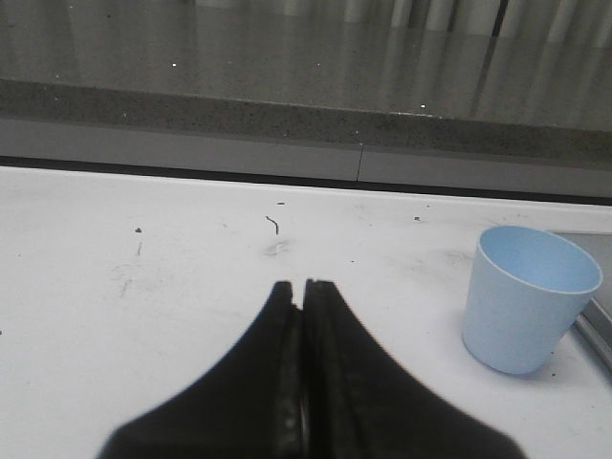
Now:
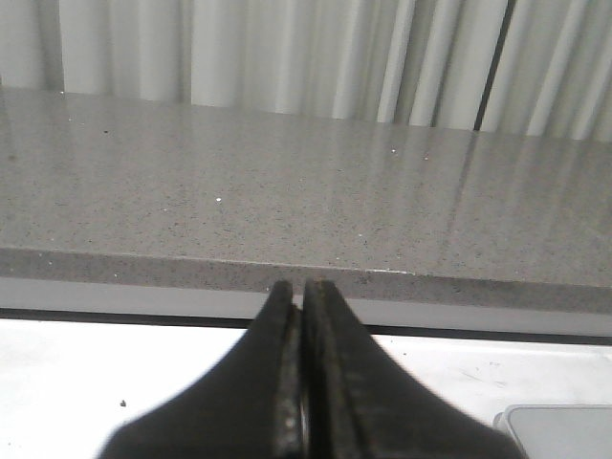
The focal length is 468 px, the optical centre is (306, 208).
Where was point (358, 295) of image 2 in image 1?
[380, 144]
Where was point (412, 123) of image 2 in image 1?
[428, 28]
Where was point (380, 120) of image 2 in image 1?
[394, 25]
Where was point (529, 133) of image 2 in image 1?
[549, 40]
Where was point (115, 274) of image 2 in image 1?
[123, 114]
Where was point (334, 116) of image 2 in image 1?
[346, 20]
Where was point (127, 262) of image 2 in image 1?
[136, 99]
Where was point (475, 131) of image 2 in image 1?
[494, 36]
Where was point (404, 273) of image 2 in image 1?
[429, 116]
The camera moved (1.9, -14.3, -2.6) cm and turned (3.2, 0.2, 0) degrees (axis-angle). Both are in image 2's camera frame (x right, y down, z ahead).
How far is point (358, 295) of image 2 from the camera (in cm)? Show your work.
Same point in image 1: (380, 144)
Lens distortion: small
Corrected for the turn = (380, 144) rotated by (-3.2, -0.2, 0) degrees = (378, 170)
Shift in y = 170 - 295 = -125 px
Pixels from centre = 170 - 208 = -38 px
Depth = (focal length × move down - pixels from centre × move ahead) / shift = (468 × (-14.3) - (-38) × (-2.6)) / (-125) = (-6692.4 - 98.8) / (-125) = -6791.2 / (-125) = 54.3 cm
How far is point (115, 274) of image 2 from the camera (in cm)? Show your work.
Same point in image 1: (123, 114)
Lens distortion: small
Corrected for the turn = (123, 114) rotated by (-3.2, -0.2, 0) degrees = (123, 141)
Shift in y = 141 - 274 = -133 px
Pixels from centre = 141 - 208 = -67 px
Depth = (focal length × move down - pixels from centre × move ahead) / shift = (468 × (-14.3) - (-67) × (-2.6)) / (-133) = (-6692.4 - 174.2) / (-133) = -6866.6 / (-133) = 51.6 cm
